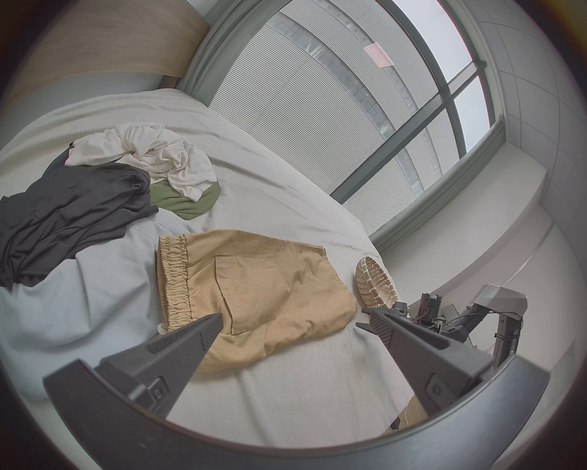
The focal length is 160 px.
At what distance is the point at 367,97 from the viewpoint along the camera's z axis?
92.5 cm

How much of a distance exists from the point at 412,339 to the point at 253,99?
4.369ft

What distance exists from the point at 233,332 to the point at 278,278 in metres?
0.146

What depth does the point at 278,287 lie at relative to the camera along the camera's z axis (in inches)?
11.33

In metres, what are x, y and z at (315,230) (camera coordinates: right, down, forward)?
(0.091, -0.017, 0.626)

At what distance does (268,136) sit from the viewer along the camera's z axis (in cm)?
107.2

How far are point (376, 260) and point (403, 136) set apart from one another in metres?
1.118

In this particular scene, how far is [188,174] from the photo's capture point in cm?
28.9

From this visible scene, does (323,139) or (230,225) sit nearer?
(230,225)

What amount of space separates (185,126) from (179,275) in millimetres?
600

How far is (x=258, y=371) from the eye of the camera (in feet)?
0.615

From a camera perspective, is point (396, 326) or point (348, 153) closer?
point (396, 326)

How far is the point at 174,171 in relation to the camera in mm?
269

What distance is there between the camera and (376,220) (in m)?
1.668

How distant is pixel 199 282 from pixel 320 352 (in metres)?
0.274

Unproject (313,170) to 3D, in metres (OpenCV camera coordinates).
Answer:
(0.184, -0.570, 1.329)

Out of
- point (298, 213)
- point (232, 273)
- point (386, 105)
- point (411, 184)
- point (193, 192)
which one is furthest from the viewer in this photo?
point (411, 184)

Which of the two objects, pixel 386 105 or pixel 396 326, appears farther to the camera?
pixel 386 105

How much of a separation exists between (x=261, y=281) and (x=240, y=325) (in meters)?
0.092

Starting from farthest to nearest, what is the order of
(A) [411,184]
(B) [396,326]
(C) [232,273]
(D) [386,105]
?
(A) [411,184]
(D) [386,105]
(C) [232,273]
(B) [396,326]

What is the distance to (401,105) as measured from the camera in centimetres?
95.2

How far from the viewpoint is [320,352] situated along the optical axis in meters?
0.280

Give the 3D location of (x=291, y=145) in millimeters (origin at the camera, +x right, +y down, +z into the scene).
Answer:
(-14, -709, 1151)
